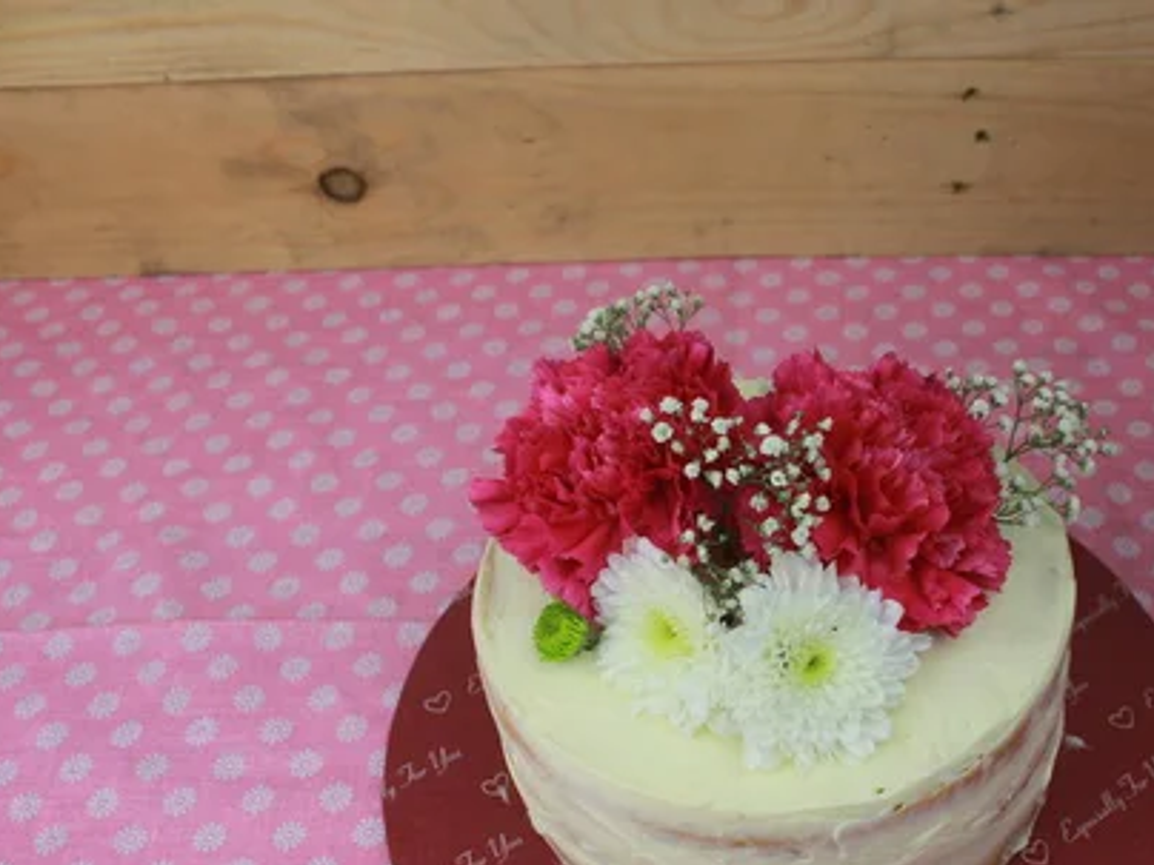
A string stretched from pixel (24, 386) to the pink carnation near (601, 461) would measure 39.1 centimetres.
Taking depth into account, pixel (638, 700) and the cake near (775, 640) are 4.6 centimetres apart.
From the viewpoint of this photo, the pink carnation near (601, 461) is 51.0 centimetres away.
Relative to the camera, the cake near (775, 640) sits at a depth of 51.9 centimetres.
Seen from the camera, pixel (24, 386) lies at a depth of 79.8 centimetres.
